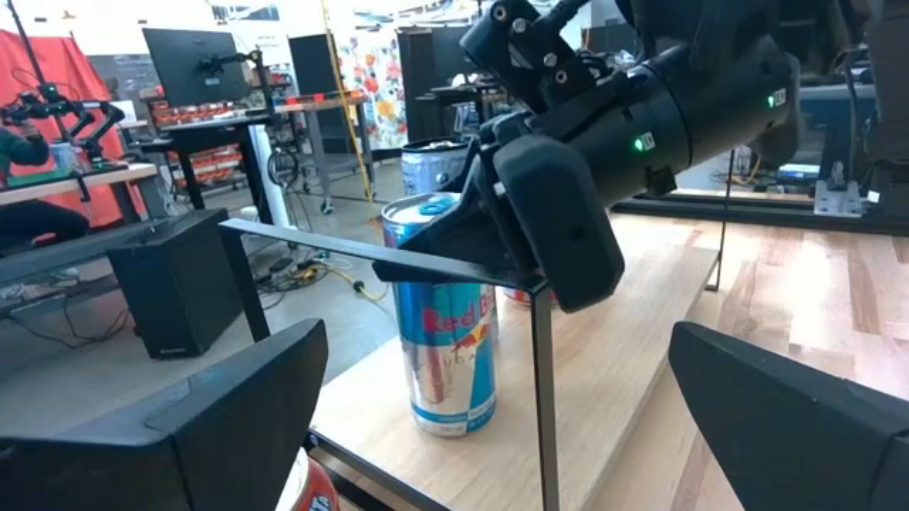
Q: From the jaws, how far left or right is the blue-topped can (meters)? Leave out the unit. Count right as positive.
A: -0.017
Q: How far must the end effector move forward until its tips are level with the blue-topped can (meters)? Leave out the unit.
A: 0.121
